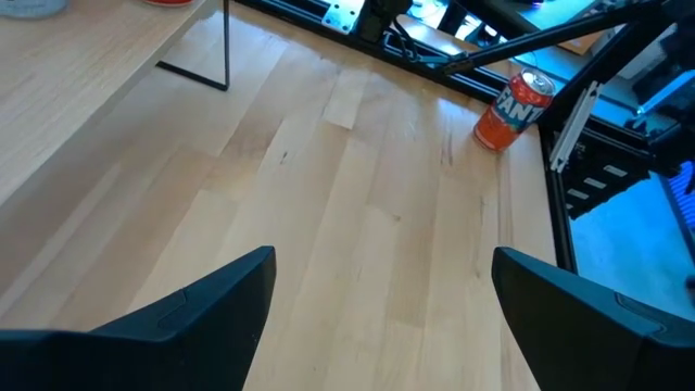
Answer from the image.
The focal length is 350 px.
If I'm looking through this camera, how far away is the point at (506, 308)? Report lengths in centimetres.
9.7
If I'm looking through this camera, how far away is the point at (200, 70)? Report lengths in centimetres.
48.7
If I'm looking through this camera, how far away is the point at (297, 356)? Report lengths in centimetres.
33.0
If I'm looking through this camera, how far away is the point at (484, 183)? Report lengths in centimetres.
52.7
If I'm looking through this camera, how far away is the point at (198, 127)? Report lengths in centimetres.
43.6
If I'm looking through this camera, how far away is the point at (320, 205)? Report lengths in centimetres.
42.5
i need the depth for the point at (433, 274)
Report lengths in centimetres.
41.9
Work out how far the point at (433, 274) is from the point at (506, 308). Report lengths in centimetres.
33.3
